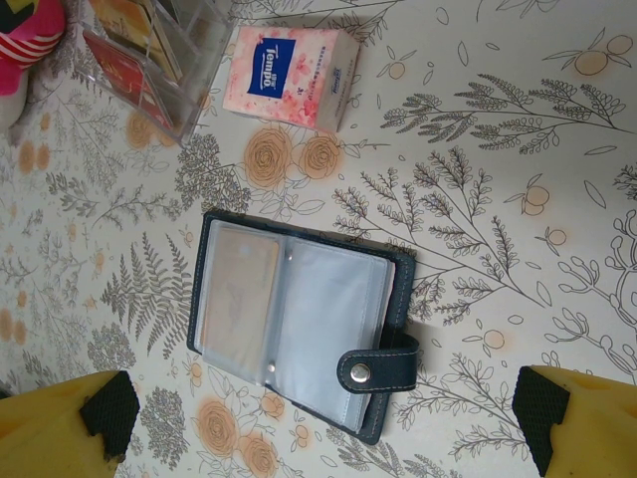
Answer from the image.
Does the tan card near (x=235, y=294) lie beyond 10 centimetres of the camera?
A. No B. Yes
B.
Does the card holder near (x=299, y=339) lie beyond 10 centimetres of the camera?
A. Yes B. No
A.
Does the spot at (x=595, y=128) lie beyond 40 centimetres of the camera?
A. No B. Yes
A.
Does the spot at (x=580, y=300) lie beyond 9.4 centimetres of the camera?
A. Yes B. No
A.
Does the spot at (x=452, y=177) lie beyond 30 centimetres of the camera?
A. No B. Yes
A.
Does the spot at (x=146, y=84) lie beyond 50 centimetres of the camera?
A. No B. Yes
A.
